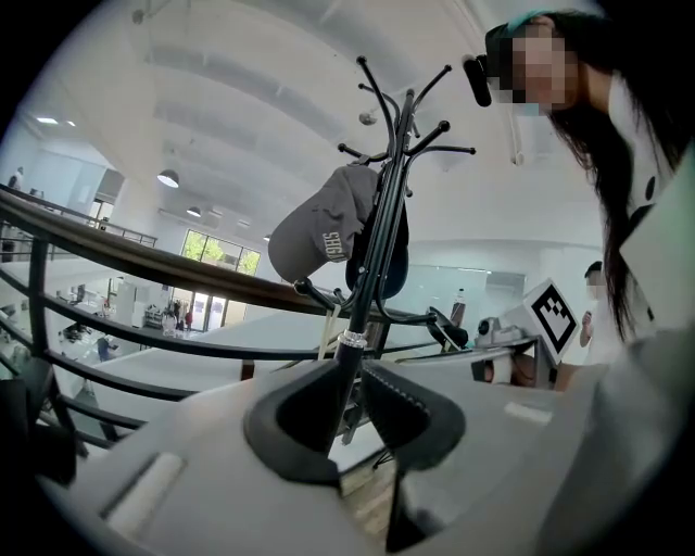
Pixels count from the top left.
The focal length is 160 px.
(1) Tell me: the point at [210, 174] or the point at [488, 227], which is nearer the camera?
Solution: the point at [488, 227]
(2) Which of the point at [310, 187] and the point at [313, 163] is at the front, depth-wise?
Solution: the point at [313, 163]
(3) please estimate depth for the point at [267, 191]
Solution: 13.4 ft
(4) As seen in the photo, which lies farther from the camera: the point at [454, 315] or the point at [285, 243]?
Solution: the point at [454, 315]
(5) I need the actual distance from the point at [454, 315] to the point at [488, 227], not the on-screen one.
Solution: 4.5 ft
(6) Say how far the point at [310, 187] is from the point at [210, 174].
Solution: 9.9 ft
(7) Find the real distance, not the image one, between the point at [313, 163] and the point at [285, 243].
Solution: 12.6 ft
